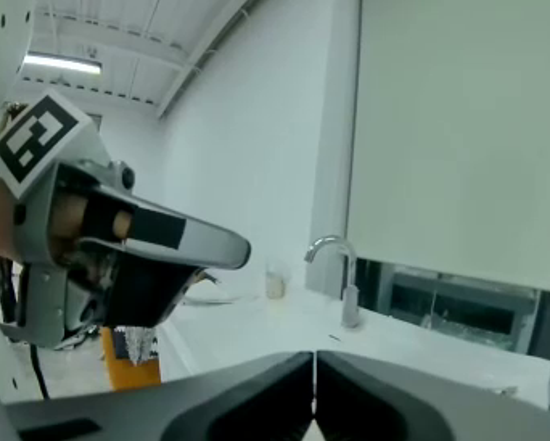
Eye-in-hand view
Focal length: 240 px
Query: Which would the camera see as farther away: the point at (x=377, y=127) or the point at (x=179, y=84)? Format: JSON
Result: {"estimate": "point at (x=179, y=84)"}
Query: distance from camera to the point at (x=253, y=330)? Answer in millimeters. Roughly is fine. Format: JSON
Result: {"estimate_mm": 658}
Query: Under 2100 mm from the camera, the point at (x=324, y=161)? Format: JSON
Result: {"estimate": true}
Query: Let me know the depth of the point at (x=296, y=193). Answer in millimeters. Roughly is fine. Format: JSON
Result: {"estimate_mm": 977}
